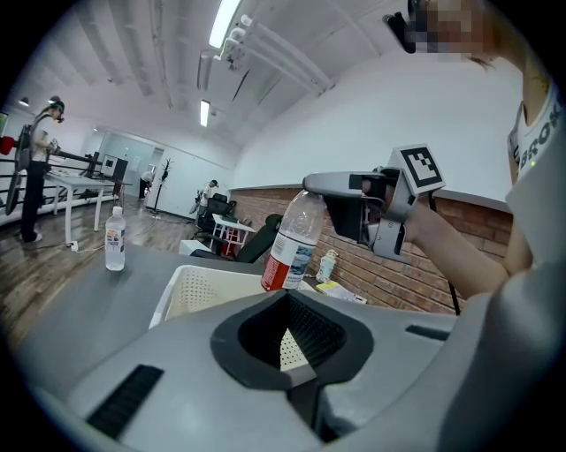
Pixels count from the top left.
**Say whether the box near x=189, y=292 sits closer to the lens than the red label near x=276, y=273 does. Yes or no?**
no

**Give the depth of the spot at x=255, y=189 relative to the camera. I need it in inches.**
101.1

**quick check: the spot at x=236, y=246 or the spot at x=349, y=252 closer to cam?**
spot at x=349, y=252

